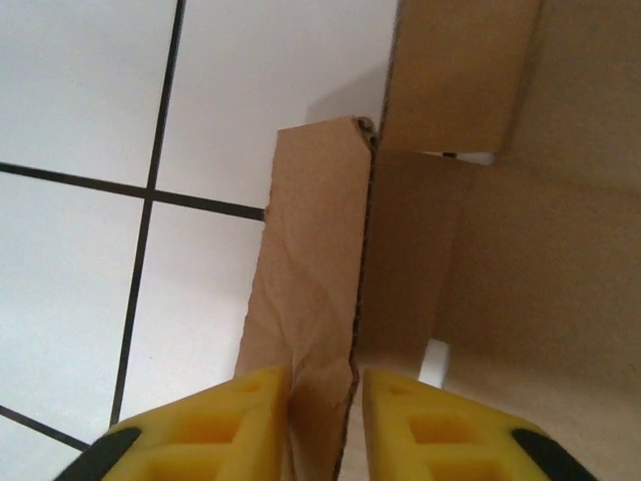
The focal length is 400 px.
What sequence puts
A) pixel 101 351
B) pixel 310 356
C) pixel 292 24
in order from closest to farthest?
pixel 310 356
pixel 292 24
pixel 101 351

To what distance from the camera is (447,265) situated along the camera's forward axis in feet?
0.37

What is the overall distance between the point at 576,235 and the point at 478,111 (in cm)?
4.2

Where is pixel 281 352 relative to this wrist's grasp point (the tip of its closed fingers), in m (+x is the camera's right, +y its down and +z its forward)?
(-0.010, -0.007, 0.003)

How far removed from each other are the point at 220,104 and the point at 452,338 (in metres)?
0.11

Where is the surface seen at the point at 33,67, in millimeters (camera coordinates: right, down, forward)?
(-119, -73, 163)

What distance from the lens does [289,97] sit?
5.05 inches

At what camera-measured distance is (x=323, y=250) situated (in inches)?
3.47

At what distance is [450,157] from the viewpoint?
113 mm

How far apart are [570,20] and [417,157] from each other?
52mm

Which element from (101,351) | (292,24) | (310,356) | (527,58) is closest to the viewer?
(310,356)

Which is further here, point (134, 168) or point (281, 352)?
point (134, 168)

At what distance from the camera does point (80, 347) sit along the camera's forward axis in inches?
6.07

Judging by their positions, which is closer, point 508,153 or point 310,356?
point 310,356

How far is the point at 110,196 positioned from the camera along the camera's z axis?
150 millimetres

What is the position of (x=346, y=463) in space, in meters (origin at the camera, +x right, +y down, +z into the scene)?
(0.008, 0.067, 0.120)

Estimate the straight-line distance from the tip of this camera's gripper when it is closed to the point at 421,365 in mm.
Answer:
35

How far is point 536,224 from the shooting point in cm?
10.6

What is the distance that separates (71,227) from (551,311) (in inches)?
6.69

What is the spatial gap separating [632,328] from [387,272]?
6.3 centimetres

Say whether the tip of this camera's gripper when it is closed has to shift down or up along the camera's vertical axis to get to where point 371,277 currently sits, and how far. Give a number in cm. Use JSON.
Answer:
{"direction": "up", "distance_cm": 2.4}

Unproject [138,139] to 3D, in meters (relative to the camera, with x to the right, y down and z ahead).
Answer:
(-0.067, -0.038, 0.146)

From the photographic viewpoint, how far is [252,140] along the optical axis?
13.2 cm

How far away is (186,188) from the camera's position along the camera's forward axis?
0.14 meters

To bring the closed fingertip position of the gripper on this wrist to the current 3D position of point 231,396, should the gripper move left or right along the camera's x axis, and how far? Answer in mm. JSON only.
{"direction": "left", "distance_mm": 18}

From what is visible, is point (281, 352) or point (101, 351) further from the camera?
point (101, 351)

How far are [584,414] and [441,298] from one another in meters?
0.05
